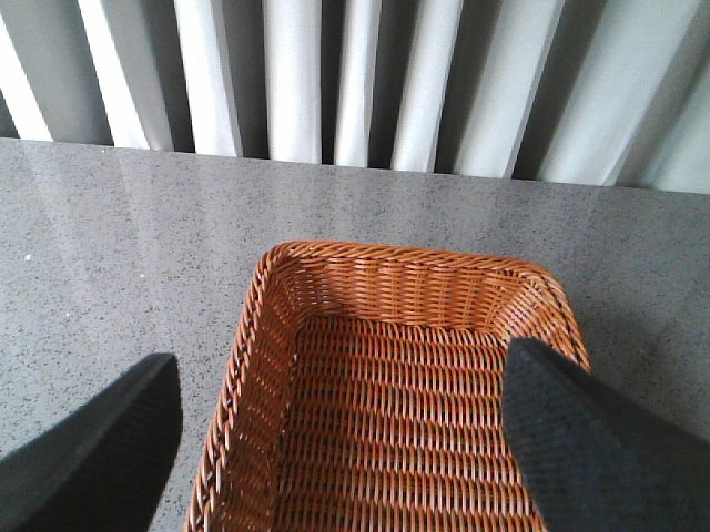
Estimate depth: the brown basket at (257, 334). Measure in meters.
0.387
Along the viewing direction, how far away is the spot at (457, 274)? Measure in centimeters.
45.1
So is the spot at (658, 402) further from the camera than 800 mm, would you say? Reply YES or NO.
NO
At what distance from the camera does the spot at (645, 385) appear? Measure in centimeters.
45.0
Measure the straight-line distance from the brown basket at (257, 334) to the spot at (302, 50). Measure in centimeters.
32.1
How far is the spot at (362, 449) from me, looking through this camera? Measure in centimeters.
38.0
